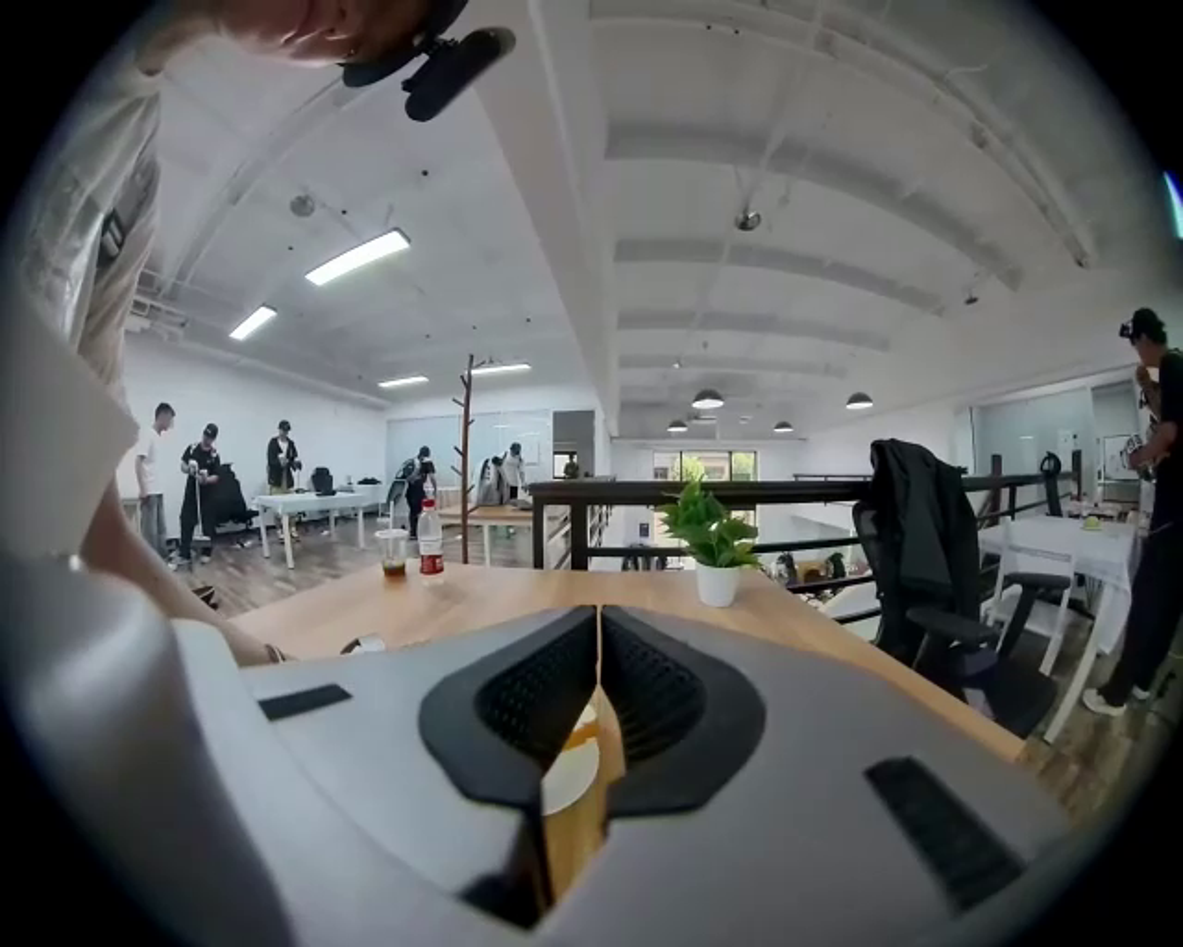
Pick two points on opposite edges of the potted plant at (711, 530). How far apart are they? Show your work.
Real size ~ 24.1 cm
Edges: (689, 484), (737, 582)
Size in pixels = sqrt((737 - 689)**2 + (582 - 484)**2) = 109 px
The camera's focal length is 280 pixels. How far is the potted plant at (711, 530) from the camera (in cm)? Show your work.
Distance from the camera = focal length * real size / size in pixels = 280 * 24.1 / 109 = 61.9 cm
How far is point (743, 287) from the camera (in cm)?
325.7
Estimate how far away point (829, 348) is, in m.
4.310
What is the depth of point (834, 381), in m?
5.504
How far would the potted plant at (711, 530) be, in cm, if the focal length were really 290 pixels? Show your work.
Distance from the camera = focal length * real size / size in pixels = 290 * 24.1 / 109 = 64.1 cm
